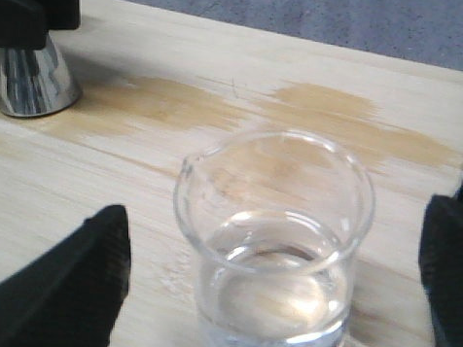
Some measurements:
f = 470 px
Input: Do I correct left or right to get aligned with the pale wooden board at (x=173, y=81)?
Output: It's left for the pale wooden board.
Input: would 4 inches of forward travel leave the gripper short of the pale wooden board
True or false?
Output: True
